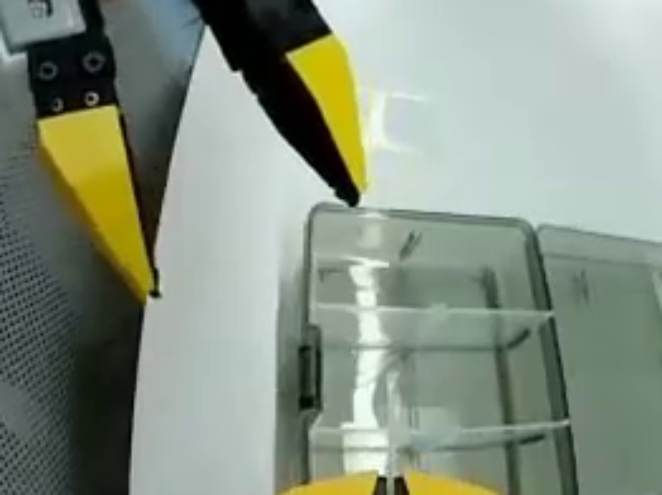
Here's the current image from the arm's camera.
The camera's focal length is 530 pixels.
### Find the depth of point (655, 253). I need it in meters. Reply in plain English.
Point (655, 253) has a depth from the camera of 0.290 metres.

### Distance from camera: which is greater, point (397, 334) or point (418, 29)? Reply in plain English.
Between point (397, 334) and point (418, 29), the one lying at greater depth is point (418, 29).

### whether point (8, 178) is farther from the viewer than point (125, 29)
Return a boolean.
false

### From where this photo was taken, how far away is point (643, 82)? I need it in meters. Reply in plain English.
In this image, the depth of point (643, 82) is roughly 0.427 metres.

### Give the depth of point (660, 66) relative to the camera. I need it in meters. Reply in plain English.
In this image, the depth of point (660, 66) is roughly 0.449 metres.

